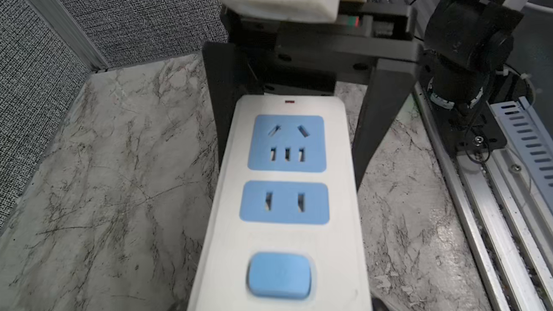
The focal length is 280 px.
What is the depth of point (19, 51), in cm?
56.4
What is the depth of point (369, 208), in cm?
36.5
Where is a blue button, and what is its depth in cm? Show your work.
Location: (279, 274)
Endpoints: (248, 273), (310, 277)
Span in pixels = √((310 - 248)² + (277 - 273)²) = 62 px
Actual span ≈ 2.0 cm
Distance from the camera = focal length · actual span / span in pixels = 280 · 2.0 / 62 = 9.0 cm
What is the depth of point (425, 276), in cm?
31.1
